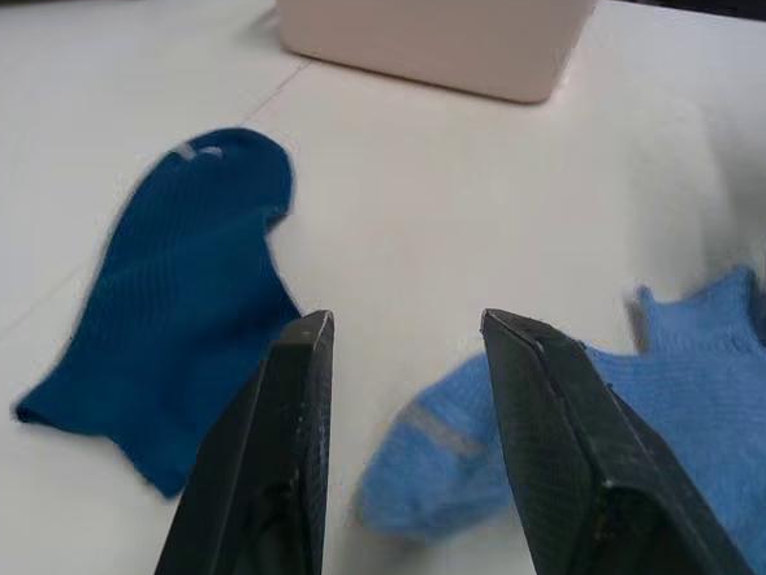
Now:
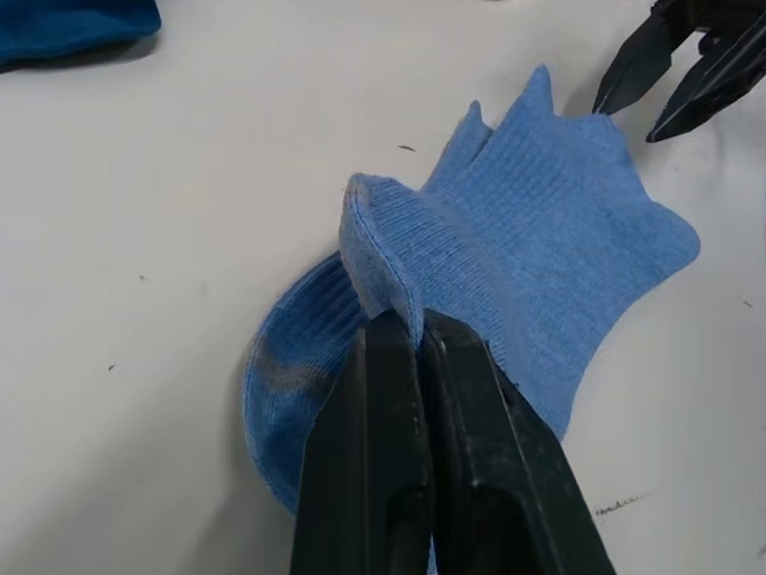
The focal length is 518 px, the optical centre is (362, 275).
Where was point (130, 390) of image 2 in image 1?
out of view
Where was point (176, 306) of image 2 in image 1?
out of view
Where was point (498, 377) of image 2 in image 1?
on the gripper
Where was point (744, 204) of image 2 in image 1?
out of view
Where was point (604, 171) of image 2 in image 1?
out of view
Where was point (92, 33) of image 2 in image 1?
hidden
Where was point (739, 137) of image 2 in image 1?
out of view
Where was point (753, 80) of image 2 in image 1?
out of view
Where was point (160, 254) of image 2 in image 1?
out of view
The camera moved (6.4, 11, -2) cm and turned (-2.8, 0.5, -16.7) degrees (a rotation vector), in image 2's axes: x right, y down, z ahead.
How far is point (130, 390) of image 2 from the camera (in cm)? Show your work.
Same point in image 1: out of view, so can't triangulate
Depth by eye ≈ 12.5 cm
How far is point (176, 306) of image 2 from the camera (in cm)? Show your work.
Same point in image 1: out of view, so can't triangulate
Depth by eye ≈ 14.3 cm
